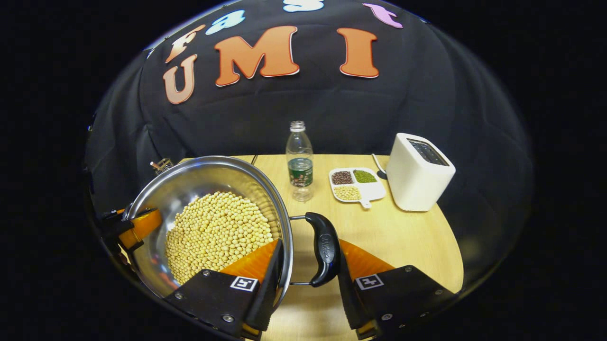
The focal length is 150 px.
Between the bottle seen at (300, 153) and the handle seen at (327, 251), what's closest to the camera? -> That would be the handle.
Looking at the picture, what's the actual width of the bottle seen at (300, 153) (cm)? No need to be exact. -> About 5 cm.
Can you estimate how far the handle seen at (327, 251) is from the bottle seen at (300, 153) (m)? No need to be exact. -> Just about 0.24 m.
